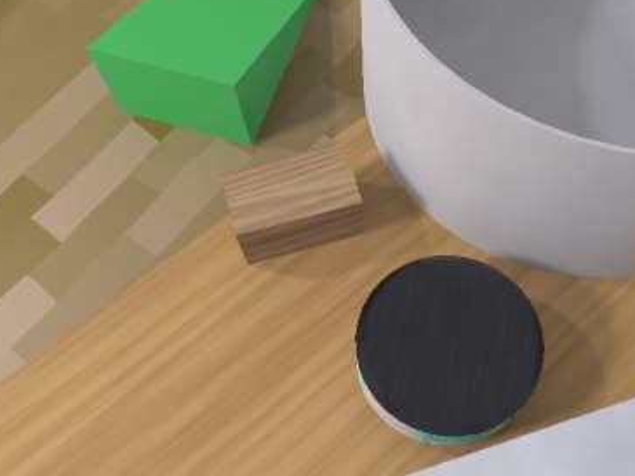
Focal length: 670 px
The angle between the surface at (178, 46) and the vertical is 69°.
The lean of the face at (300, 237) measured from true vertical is 0°.
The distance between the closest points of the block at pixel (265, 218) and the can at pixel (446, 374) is 0.04 meters.
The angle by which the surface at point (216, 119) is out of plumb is 0°.
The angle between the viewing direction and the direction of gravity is 26°.
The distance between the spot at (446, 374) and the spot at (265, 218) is 0.11 meters.
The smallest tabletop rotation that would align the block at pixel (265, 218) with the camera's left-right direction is 15°.
